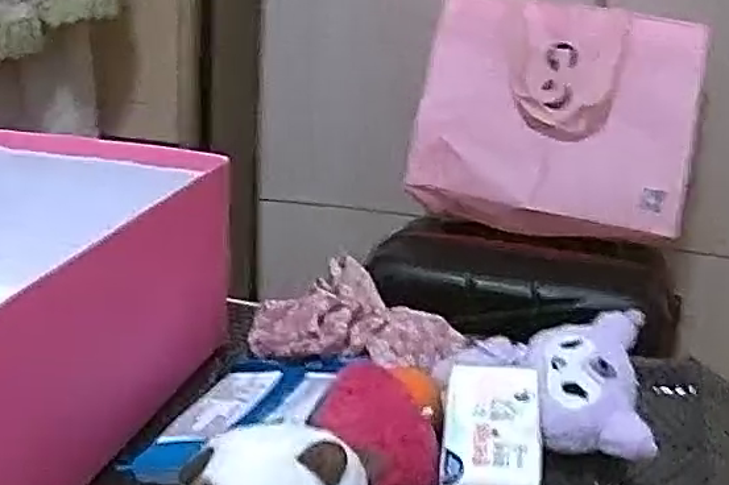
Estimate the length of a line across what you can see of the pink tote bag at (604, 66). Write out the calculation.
Actual size ≈ 31.5 cm
Edges: (435, 33), (701, 86)
Size in the image = sqrt((701 - 435)^2 + (86 - 33)^2) = 271 px
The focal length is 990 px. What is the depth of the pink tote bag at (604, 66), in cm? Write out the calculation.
Distance = focal length * actual size / size in the image = 990 * 31.5 / 271 = 115.1 cm
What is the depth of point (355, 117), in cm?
125.6
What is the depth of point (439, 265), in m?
1.105
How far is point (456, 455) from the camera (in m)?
0.424
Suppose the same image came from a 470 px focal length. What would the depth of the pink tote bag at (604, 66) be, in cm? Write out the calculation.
Distance = focal length * actual size / size in the image = 470 * 31.5 / 271 = 54.6 cm
